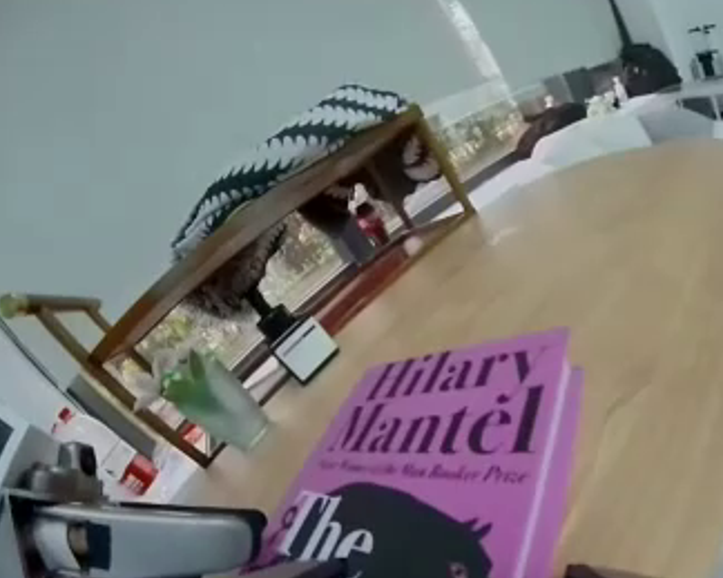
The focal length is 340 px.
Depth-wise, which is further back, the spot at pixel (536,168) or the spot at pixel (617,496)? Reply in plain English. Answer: I think the spot at pixel (536,168).
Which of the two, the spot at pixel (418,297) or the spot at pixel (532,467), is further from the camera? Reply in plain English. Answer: The spot at pixel (418,297).
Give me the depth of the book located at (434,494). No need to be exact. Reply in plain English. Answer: The book located at (434,494) sits about 12cm away.
